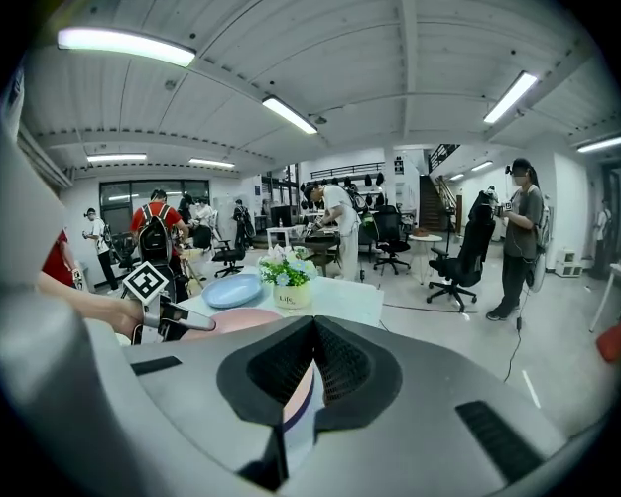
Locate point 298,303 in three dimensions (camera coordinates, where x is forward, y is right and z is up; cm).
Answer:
(45.4, -3.9, -17.0)

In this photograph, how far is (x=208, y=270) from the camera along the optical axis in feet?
9.816

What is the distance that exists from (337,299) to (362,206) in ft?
5.299

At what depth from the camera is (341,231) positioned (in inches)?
73.71

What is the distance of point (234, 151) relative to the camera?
319.3cm

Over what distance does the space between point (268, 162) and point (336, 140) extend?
2.154 meters

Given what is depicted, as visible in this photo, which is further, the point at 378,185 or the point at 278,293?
the point at 378,185

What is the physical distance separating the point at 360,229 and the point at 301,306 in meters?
2.574

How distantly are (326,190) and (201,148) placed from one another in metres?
3.057

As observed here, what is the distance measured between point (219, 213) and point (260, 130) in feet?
10.144

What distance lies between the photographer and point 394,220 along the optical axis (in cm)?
259.9

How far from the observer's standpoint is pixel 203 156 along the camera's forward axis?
3.172 m

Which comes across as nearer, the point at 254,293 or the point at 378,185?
the point at 254,293

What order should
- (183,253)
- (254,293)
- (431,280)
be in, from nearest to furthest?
(254,293) < (183,253) < (431,280)

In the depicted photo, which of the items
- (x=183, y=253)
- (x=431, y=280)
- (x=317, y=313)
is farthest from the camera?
(x=431, y=280)

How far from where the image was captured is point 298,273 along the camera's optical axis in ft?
1.391

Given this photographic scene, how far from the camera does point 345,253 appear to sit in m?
1.933

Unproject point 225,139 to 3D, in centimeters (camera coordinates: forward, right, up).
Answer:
(264.2, -191.4, 241.6)

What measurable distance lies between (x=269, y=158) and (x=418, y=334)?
17.280ft

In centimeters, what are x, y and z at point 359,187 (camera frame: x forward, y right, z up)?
(311.8, 109.7, 135.1)

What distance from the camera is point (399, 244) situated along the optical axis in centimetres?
241.4

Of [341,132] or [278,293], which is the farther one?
[341,132]

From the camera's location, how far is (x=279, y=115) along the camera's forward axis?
211.7 cm
